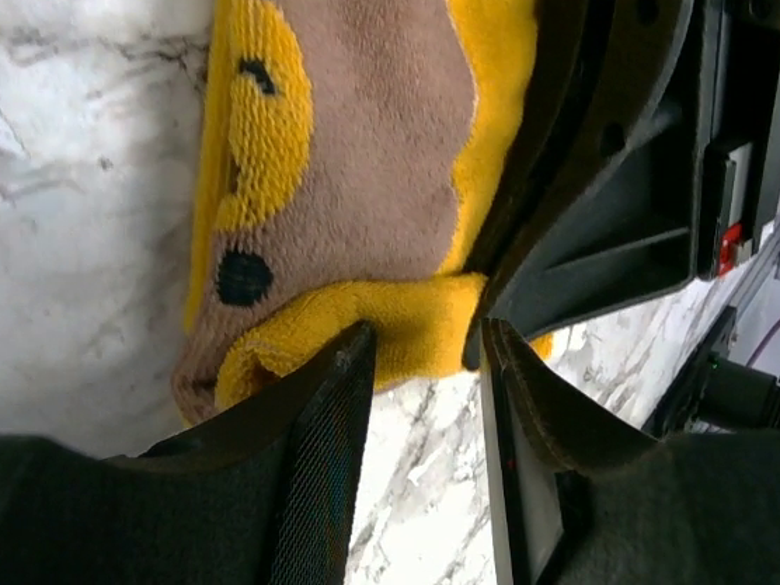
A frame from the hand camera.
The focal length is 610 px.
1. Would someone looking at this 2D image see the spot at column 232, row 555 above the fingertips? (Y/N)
N.
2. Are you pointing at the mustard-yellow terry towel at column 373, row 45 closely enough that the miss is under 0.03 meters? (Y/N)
N.
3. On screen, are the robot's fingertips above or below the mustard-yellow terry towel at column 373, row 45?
Below.
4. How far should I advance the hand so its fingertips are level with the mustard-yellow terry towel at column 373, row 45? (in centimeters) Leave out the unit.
3.7
